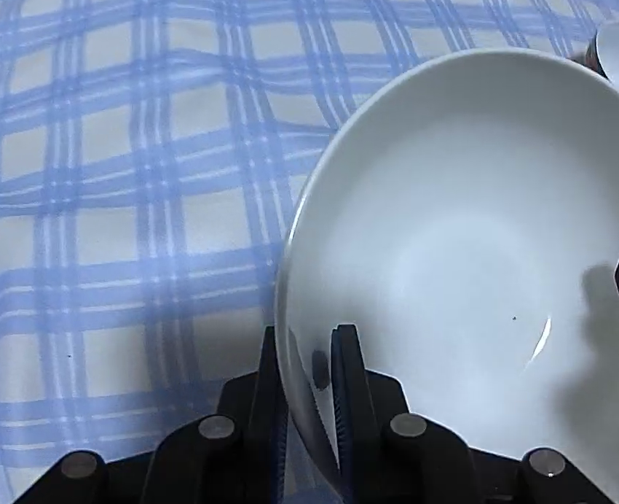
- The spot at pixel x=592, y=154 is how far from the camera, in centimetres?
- 12 cm
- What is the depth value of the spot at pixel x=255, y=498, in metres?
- 0.07 m
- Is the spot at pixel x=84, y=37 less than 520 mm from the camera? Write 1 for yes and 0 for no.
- 1
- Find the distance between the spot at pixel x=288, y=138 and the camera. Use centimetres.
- 21 cm
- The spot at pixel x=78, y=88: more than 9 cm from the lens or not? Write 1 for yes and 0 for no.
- 1
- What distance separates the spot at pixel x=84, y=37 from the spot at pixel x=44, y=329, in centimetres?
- 16 cm
